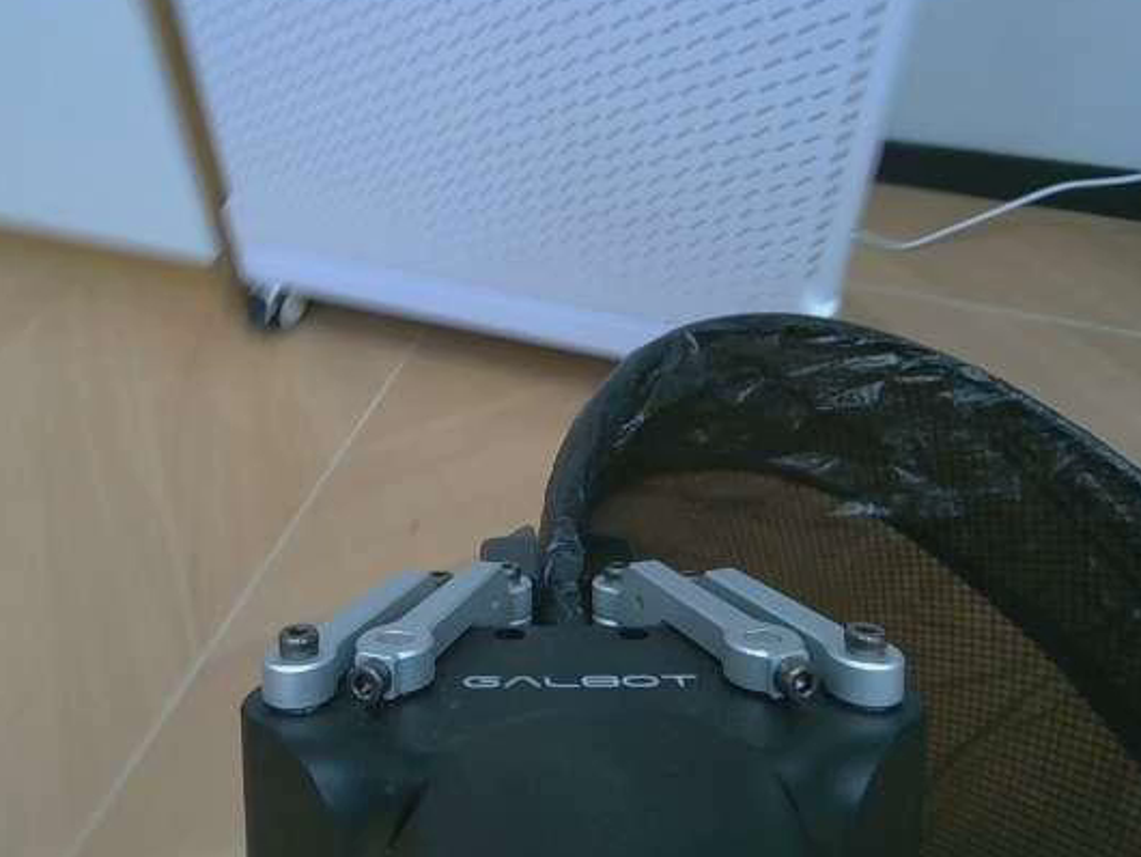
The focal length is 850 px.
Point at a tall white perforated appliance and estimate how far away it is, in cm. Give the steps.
Location: (545, 87)
Edge pixels: (201, 92), (885, 92)
Span in the image = 885 − 201 = 684 px
True span ≈ 52.8 cm
Depth = focal length × true span ÷ span in the image = 850 × 52.8 ÷ 684 = 65.6 cm
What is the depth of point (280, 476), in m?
0.721
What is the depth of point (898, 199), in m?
1.024
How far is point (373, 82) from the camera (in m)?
0.649
